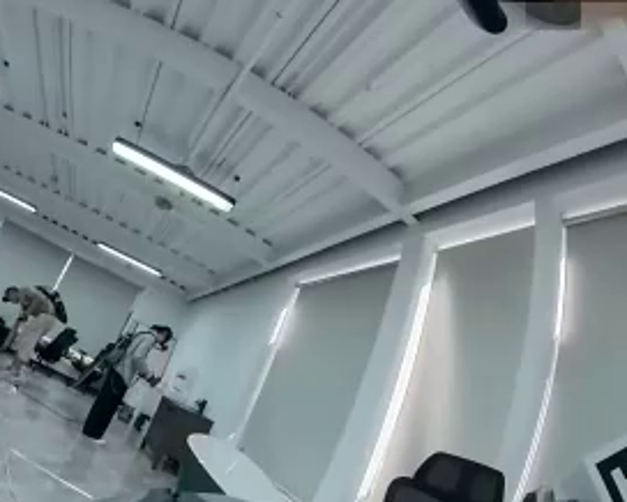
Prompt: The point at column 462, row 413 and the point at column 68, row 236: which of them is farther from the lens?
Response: point at column 68, row 236

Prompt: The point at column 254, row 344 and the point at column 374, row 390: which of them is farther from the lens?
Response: point at column 254, row 344

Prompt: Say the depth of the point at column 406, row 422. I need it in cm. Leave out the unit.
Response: 210

